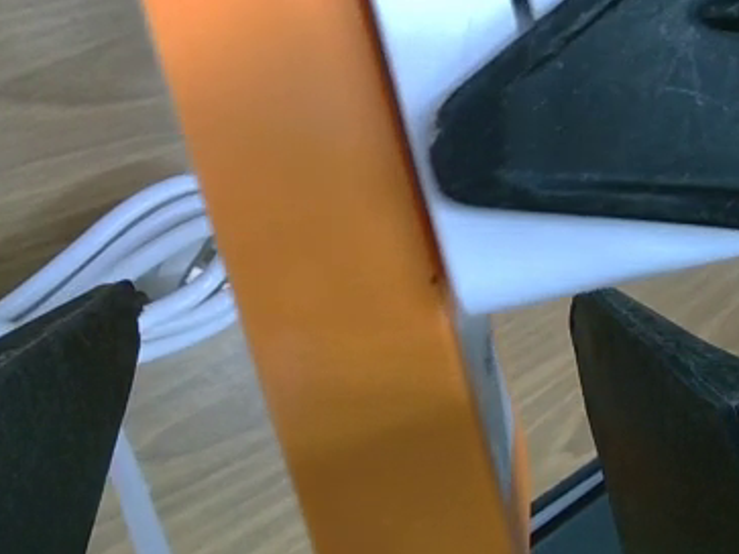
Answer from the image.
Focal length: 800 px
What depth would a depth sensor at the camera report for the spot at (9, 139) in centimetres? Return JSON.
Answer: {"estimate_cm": 26.1}
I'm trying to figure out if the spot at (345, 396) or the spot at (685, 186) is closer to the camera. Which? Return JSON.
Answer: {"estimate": "spot at (685, 186)"}
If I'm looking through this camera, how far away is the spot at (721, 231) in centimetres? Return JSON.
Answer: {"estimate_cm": 9.5}
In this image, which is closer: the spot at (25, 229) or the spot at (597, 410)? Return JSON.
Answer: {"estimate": "spot at (597, 410)"}
